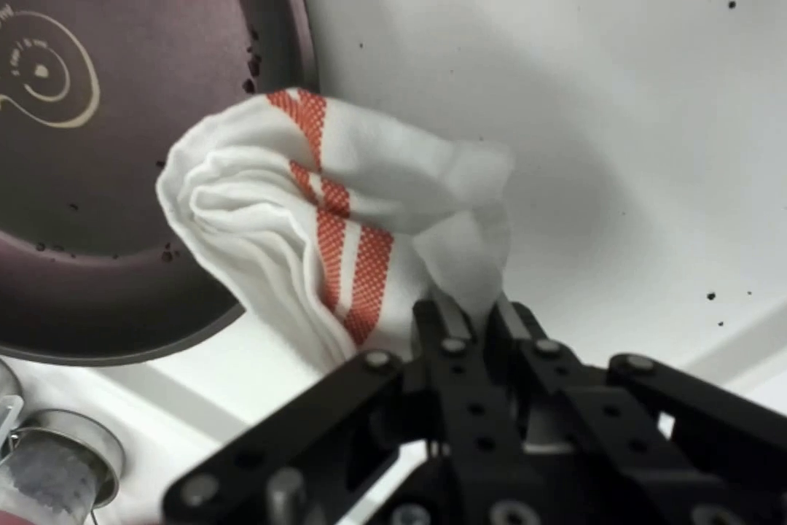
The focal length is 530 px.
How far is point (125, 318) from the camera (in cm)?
30.2
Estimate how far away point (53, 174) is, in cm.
30.5
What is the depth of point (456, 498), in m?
0.081
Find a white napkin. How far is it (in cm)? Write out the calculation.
Pixel: (336, 212)
Edges: (296, 351), (364, 109)
Size in the image = sqrt((364 - 296)^2 + (351 - 109)^2) = 251 px
Physical size: about 7.6 cm
Distance = focal length * physical size / size in the image = 530 * 7.6 / 251 = 16.0 cm
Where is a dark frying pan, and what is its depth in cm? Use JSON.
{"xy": [57, 88], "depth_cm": 27.8}
